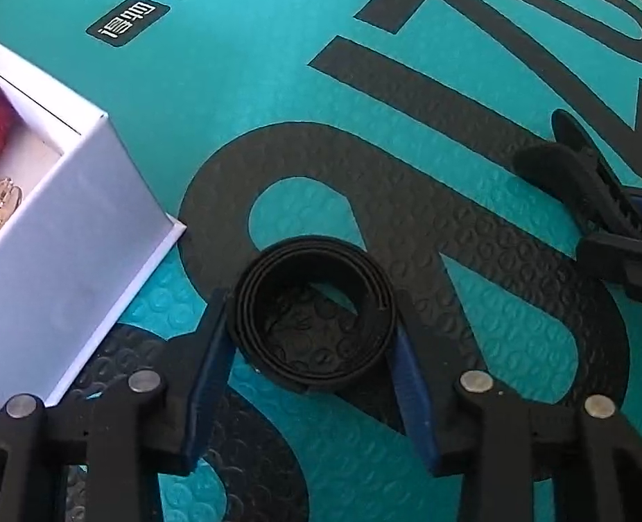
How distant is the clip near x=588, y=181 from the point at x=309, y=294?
The point at x=309, y=294 and the clip near x=588, y=181 sit about 10.3 centimetres from each other.
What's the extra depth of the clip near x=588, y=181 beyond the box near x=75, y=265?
How much farther the clip near x=588, y=181 is than the box near x=75, y=265 from the camera: 2.7 centimetres.
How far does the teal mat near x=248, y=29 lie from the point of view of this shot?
The depth of the teal mat near x=248, y=29 is 17.9 centimetres.
